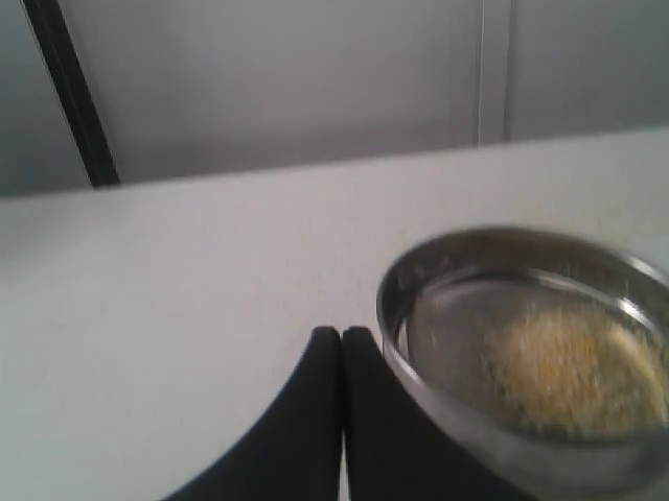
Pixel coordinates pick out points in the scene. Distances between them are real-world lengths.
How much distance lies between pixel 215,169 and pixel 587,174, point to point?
Approximately 72.9 cm
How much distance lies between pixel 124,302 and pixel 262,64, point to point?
Approximately 59.4 cm
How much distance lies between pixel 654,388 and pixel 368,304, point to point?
Approximately 21.6 cm
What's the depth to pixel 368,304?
Approximately 45.4 cm
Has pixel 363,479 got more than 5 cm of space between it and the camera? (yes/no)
Yes
